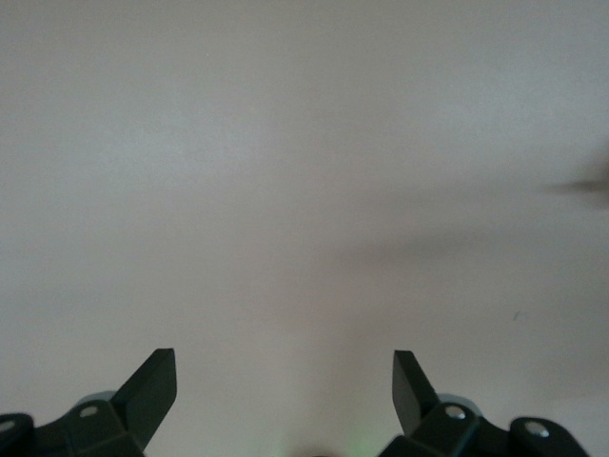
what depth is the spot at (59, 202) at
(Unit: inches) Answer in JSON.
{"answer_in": 23.8}
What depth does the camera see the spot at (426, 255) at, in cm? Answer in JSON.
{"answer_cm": 62.9}
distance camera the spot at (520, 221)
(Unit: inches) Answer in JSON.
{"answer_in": 24.4}
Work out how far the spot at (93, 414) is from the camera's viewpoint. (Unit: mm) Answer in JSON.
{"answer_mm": 103}
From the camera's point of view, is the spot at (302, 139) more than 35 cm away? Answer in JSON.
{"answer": true}
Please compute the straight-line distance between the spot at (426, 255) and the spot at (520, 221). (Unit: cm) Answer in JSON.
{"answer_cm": 16.6}
